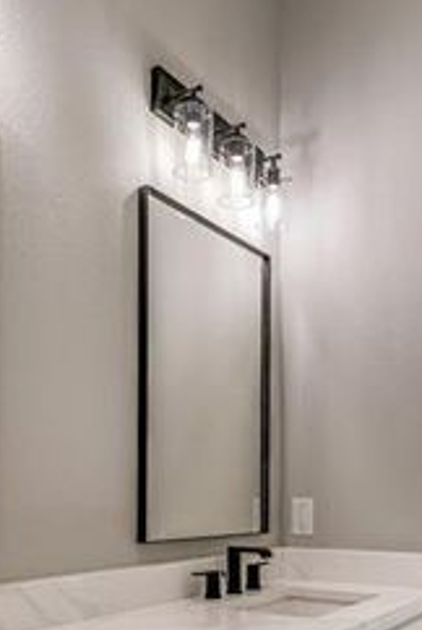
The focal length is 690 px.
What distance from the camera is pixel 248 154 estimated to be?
88.8 inches

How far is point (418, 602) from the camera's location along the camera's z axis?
166cm

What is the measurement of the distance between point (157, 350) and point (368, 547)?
0.89m

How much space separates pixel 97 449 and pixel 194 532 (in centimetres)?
42

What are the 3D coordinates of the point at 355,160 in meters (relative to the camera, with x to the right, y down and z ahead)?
(0.46, -0.46, 2.35)

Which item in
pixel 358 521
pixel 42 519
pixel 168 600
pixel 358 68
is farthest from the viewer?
pixel 358 68

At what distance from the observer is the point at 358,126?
2.37 meters

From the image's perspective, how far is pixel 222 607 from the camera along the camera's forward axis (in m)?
1.64

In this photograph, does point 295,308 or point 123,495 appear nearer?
point 123,495

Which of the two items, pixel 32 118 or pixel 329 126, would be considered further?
pixel 329 126

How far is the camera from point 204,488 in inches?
73.3

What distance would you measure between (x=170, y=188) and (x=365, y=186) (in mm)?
669

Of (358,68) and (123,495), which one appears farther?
(358,68)

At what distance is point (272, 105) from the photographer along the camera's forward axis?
8.37 feet

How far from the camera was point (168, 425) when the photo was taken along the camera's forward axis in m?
1.78

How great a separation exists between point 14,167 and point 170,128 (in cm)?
59

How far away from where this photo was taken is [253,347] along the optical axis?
7.27ft

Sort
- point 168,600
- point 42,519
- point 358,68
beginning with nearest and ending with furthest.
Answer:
1. point 42,519
2. point 168,600
3. point 358,68

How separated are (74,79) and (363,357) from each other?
3.56 ft

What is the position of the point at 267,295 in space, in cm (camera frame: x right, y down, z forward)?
(19, -4, 233)

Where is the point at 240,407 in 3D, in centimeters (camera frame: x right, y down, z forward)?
(9, 29, 210)

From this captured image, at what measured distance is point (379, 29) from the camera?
2.41 metres

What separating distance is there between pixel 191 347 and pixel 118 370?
31cm
